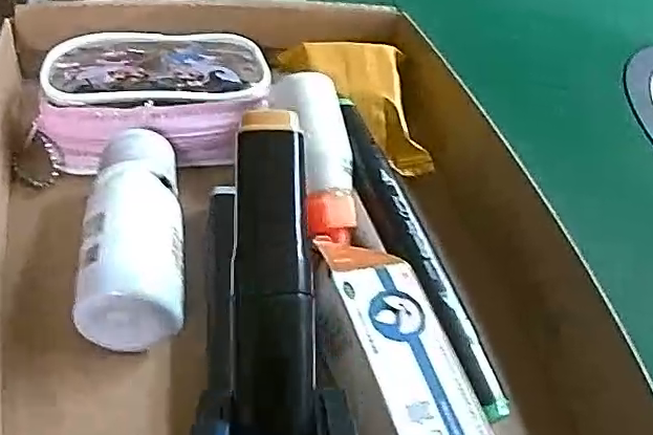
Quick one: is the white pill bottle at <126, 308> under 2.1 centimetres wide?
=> no
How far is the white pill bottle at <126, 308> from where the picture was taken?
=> It's about 19.0 centimetres away.
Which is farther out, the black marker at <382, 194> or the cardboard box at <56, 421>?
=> The farther one is the black marker.
